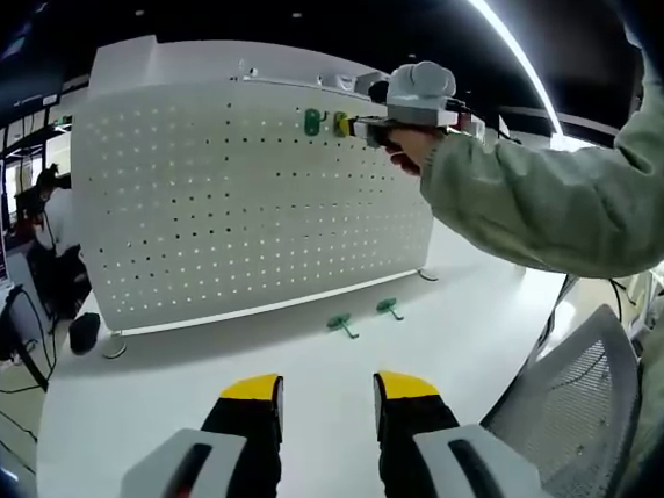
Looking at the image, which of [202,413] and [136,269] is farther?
[136,269]

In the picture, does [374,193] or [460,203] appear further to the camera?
[374,193]

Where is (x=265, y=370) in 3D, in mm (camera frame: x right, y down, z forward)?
(-86, 158, 284)

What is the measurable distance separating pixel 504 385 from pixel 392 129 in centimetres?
38.1

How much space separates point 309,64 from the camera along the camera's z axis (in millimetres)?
2451

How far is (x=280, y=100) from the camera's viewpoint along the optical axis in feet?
1.00

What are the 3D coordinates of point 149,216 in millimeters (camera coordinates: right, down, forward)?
(-247, -47, 264)

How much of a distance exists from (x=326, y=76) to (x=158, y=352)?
11.026 ft

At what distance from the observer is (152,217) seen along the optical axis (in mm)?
268

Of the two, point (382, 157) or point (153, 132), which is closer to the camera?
point (153, 132)

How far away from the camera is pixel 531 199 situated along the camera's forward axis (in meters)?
0.17

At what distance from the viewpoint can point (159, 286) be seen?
29.9cm

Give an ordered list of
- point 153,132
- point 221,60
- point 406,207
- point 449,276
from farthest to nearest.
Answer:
point 221,60
point 449,276
point 406,207
point 153,132

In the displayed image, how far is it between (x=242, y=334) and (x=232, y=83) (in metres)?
0.37

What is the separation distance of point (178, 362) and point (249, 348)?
109 mm

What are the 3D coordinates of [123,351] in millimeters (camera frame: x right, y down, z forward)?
(-319, 152, 250)

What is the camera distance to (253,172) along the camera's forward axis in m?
0.33

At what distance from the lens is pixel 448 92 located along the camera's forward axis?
7.74 inches

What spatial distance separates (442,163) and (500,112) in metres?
5.61

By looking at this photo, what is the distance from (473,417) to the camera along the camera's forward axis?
0.21 m

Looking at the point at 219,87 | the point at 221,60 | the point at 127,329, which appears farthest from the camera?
the point at 221,60

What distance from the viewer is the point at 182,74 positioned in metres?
1.78

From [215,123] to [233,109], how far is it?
0.104 feet
